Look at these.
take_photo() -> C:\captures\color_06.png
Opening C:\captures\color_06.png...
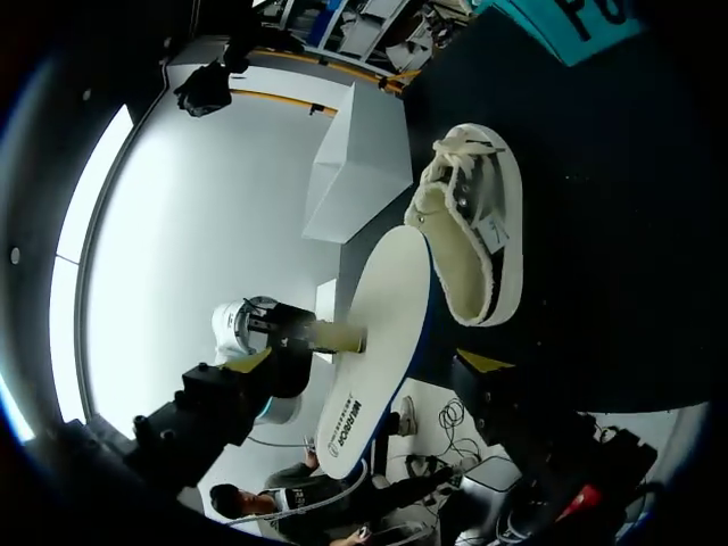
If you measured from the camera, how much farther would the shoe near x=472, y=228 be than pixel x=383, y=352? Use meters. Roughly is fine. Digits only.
0.03

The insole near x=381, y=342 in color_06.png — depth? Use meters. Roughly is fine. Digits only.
0.17

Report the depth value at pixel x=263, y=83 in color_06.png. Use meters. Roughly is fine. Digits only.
1.40

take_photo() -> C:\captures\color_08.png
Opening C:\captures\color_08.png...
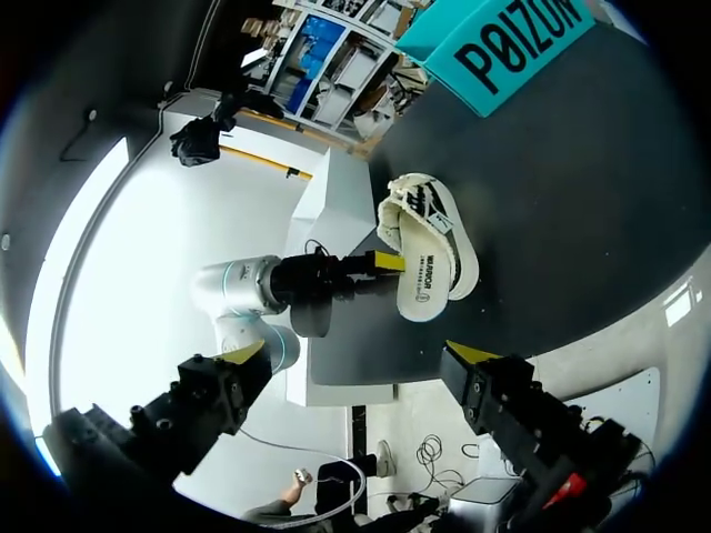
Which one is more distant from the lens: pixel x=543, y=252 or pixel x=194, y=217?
pixel x=194, y=217

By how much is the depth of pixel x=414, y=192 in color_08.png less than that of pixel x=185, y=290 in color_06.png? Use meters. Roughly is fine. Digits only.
0.89

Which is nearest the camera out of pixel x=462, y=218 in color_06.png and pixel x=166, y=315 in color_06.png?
pixel x=462, y=218 in color_06.png

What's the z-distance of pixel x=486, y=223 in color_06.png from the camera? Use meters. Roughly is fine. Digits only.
0.21

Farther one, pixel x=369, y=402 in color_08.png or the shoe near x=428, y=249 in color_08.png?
pixel x=369, y=402 in color_08.png

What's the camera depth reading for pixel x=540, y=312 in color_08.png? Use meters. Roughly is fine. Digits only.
0.20

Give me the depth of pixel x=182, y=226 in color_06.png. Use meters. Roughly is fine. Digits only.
1.22

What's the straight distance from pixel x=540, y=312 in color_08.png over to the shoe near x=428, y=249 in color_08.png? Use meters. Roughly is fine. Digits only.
0.16

